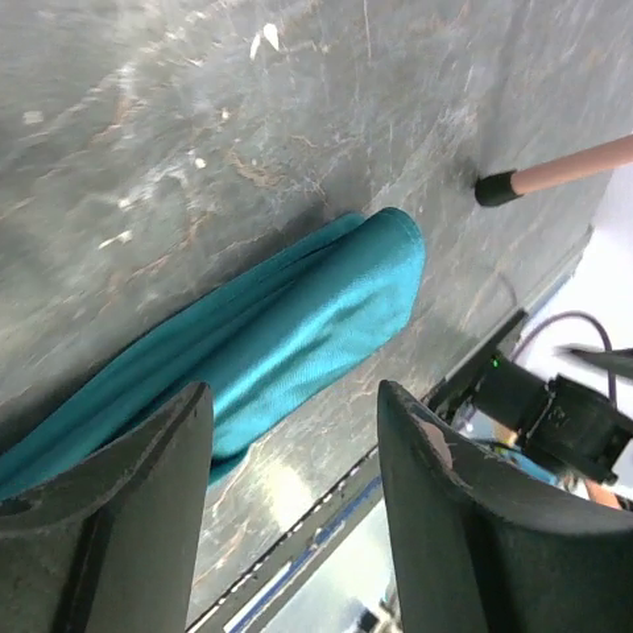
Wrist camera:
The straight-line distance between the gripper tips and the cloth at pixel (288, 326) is 5.4 centimeters.
